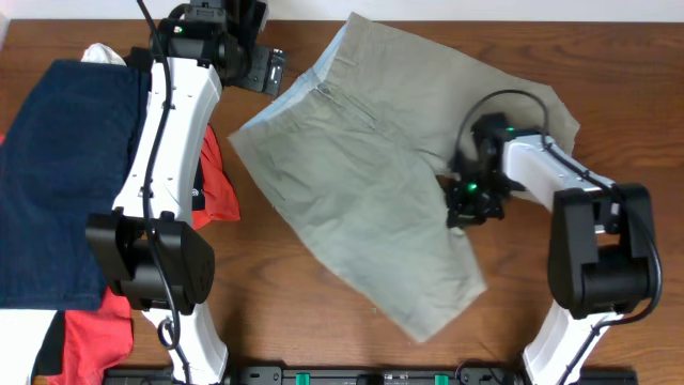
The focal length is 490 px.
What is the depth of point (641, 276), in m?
0.493
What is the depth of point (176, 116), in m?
0.492
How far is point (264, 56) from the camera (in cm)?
70.5
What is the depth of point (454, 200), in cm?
83.3
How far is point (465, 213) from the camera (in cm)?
82.6
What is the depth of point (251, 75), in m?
0.710
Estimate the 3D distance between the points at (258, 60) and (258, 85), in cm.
3.5
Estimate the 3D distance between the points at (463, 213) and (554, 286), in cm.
29.6
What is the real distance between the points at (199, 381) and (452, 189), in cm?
49.9
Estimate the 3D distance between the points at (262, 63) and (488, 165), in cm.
36.3
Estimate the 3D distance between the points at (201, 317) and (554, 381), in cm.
46.9
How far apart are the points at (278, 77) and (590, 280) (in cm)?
49.3
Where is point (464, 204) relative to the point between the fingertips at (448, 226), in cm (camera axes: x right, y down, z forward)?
0.7, -4.3, -9.3
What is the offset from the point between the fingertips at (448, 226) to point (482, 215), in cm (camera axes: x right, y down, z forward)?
3.8, -2.5, -9.2
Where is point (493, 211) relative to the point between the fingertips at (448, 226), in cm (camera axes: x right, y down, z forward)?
6.1, -3.1, -7.9
